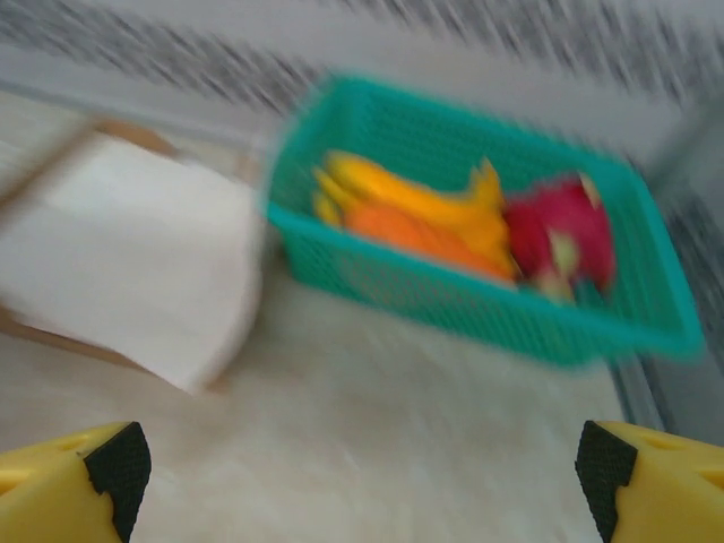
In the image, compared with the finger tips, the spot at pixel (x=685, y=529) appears lower.
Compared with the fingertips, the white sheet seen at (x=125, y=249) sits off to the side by 0.19 m left.
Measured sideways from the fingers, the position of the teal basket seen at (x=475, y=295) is 0.09 m right.
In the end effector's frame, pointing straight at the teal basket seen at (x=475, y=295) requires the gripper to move down.
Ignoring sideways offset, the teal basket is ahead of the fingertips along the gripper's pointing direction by 0.23 m.
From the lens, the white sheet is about 0.36 m away.
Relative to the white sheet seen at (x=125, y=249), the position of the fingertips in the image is lower.
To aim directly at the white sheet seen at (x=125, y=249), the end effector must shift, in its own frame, down.
